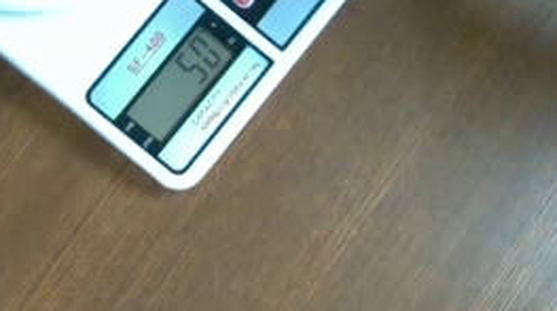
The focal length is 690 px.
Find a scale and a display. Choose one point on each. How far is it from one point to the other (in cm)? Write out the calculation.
Scale: pixel (162, 24), depth ≈ 30.5 cm
Display: pixel (200, 64), depth ≈ 30.6 cm
Difference in the image plane ≈ 2.4 cm
Depth difference = 30.6 − 30.5 = 0.1 cm
Total distance = √(difference in the image plane² + depth difference²) = √(2.4² + 0.1²) = 2.4 cm
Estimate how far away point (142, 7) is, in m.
0.30
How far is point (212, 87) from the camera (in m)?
0.31
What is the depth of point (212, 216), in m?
0.32
